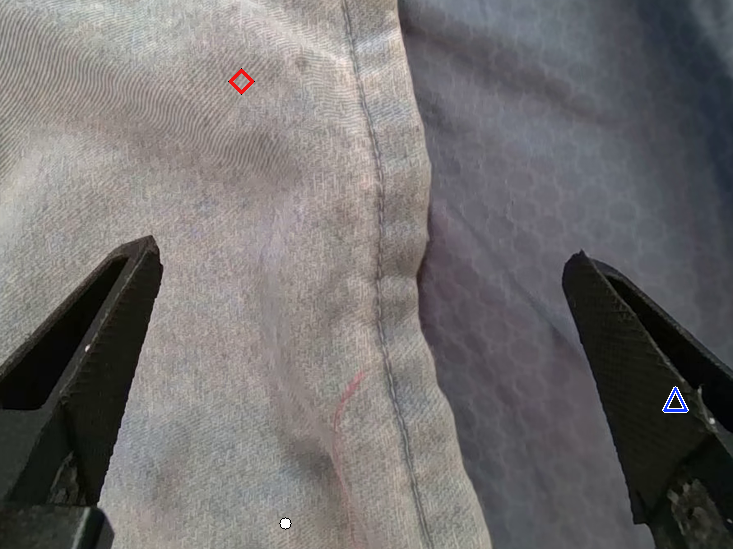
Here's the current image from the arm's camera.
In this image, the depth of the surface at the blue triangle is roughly 8.3 centimetres.
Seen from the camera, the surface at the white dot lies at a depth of 15.5 centimetres.
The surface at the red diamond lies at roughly 15.4 centimetres from the camera.
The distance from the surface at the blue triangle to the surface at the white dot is 11.5 centimetres.
